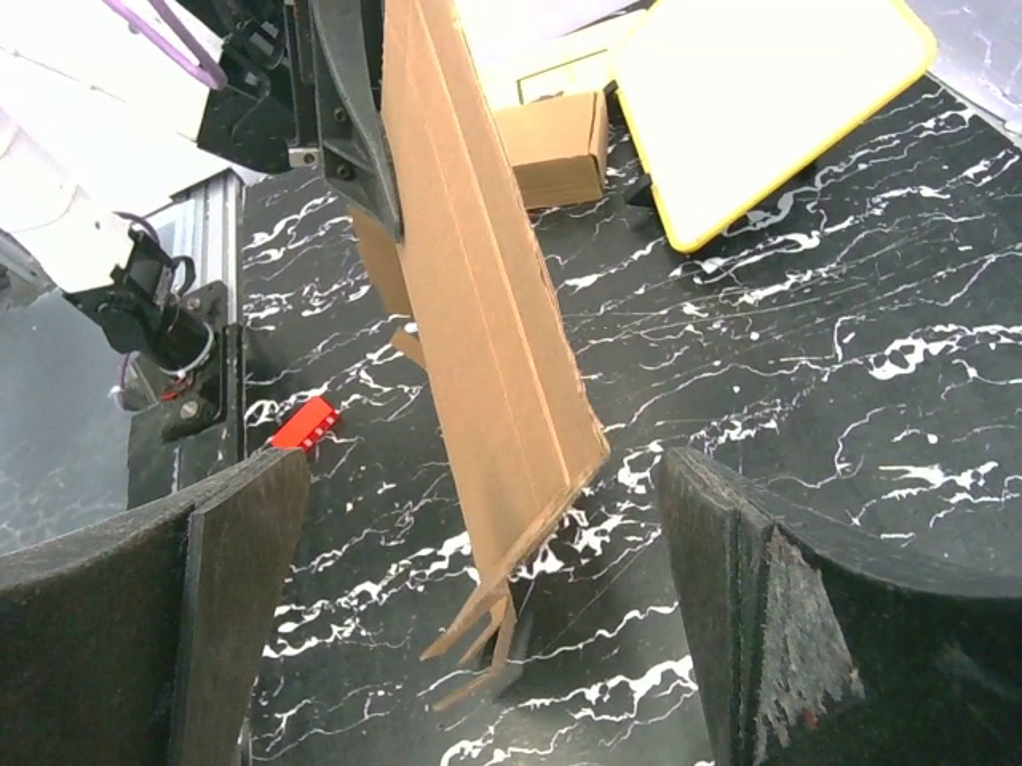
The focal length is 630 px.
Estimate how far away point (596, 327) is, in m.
0.527
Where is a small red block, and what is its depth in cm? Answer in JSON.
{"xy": [307, 426], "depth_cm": 55.1}
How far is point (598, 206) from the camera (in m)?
0.598
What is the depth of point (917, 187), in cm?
50.3
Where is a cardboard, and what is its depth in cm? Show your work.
Location: (554, 136)
Endpoints: (549, 100), (566, 204)
Size in pixels = √((566 − 549)² + (204 − 100)²) = 105 px
Actual size ≈ 10.6 cm
Depth = focal length × actual size / size in pixels = 630 × 10.6 / 105 = 63.6 cm
